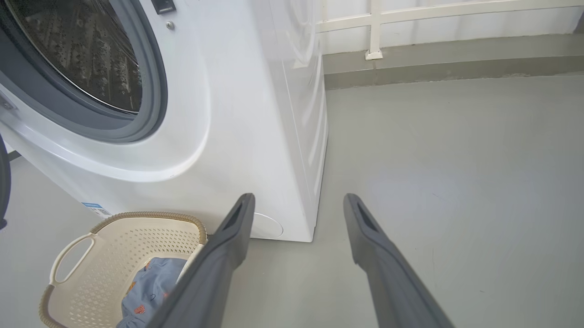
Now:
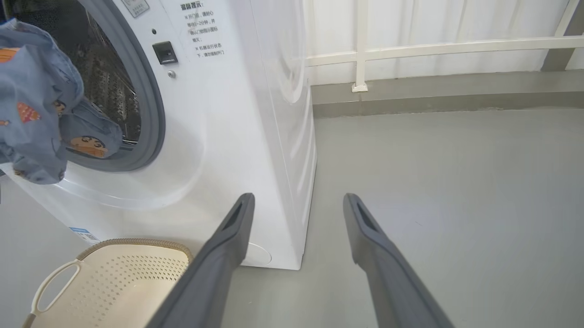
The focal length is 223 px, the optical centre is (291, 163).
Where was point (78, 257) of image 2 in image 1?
[92, 230]
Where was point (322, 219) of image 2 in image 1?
[334, 192]
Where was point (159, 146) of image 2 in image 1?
[162, 115]
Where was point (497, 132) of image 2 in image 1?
[522, 101]
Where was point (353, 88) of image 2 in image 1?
[366, 56]
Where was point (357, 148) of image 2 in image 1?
[370, 119]
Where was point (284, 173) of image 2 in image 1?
[296, 141]
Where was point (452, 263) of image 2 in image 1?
[471, 235]
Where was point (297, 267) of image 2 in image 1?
[309, 239]
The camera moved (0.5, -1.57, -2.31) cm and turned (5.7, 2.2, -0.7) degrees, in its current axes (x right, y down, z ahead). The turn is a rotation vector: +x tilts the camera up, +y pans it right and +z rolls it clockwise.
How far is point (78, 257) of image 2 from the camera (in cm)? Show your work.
In image 1: (92, 230)
Lens distortion: too large to triangulate
Depth by eye ~ 44.1 cm
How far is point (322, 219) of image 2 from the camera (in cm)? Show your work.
In image 1: (334, 192)
Lens distortion: small
Without the rotation = (334, 192) rotated by (-5.7, -2.2, 0.7) degrees = (325, 215)
Shift in y = 215 - 219 = -4 px, too small to triangulate
Depth by eye ~ 59.1 cm
